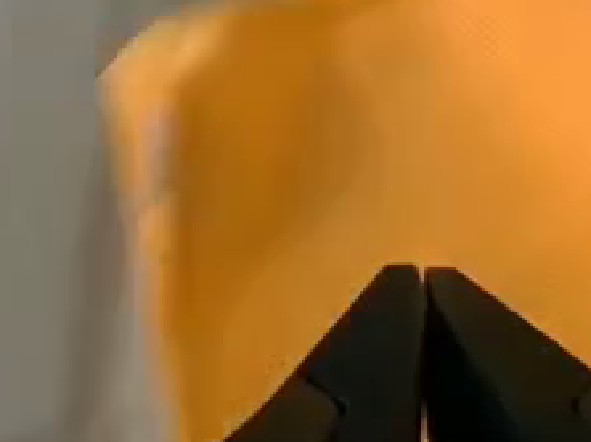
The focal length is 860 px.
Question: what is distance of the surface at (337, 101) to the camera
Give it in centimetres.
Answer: Its depth is about 21.2 centimetres.

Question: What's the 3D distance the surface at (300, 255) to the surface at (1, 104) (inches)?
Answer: Looks like 4.1 inches.

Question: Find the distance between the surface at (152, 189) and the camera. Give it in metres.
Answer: Estimated at 0.203 metres.

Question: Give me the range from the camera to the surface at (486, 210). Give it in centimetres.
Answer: It's 19.0 centimetres away.

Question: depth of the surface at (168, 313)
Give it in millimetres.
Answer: Roughly 193 millimetres from the viewpoint.

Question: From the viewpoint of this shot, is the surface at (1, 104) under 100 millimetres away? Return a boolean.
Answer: false

